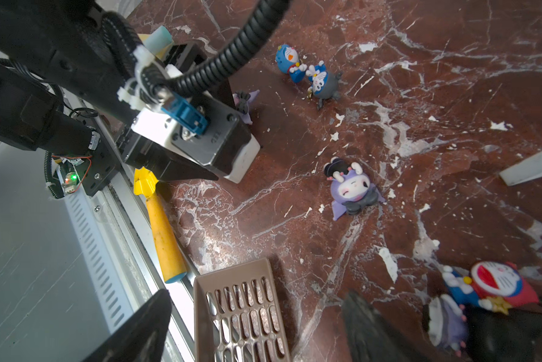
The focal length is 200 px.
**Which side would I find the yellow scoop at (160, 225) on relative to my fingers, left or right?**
It's left for the yellow scoop at (160, 225).

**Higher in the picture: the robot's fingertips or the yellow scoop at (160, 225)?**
The yellow scoop at (160, 225) is higher in the picture.

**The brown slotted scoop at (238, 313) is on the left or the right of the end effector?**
My answer: left.

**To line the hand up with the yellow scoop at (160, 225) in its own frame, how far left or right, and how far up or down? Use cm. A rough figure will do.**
The sideways and vertical offset from the gripper's axis to the yellow scoop at (160, 225) is 11 cm to the left and 7 cm down.

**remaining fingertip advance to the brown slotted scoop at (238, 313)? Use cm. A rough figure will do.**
Estimated 7 cm.

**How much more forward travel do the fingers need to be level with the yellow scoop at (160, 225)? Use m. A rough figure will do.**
0.14 m ahead.

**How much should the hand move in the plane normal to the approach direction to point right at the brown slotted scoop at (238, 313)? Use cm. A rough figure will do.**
The gripper should go 1 cm to the left and 12 cm down.

